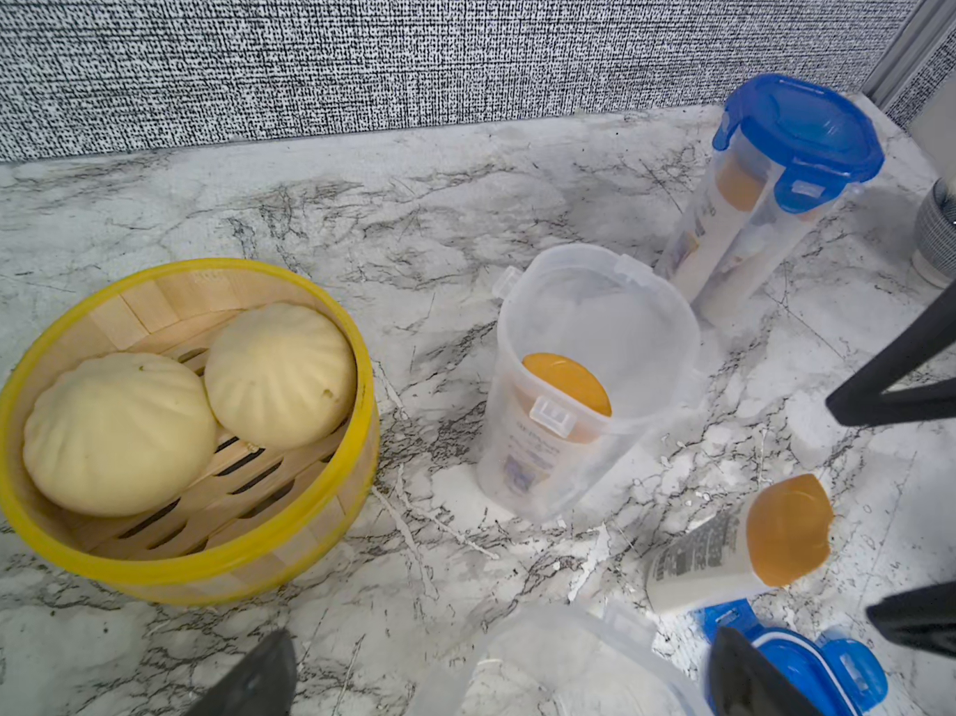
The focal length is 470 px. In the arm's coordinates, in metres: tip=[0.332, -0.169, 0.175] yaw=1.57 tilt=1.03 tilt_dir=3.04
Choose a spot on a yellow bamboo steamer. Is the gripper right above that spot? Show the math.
Yellow bamboo steamer: at (250, 477)
Going straight down, the gripper lands at: (441, 675)
Error right in the image ≈ -0.104 m
Error up in the image ≈ 0.081 m
Image right, in the arm's axes = (cos(yaw), sin(yaw)) = (cos(1.57), sin(1.57)) = (0.001, 1.000)
Image up, in the arm's axes = (-sin(yaw), cos(yaw)) = (-1.000, 0.001)
Move = error right × image right + error up × image up = -0.104 × (0.001, 1.000) + 0.081 × (-1.000, 0.001) = (-0.081, -0.104) m
New position = tip + move = (0.332, -0.169) + (-0.081, -0.104) = (0.251, -0.273) m
Distance to move = √((-0.081)² + (-0.104)²) = 0.132 m
Lined up (within 0.02 m)? 0.132 ≥ 0.02, so no
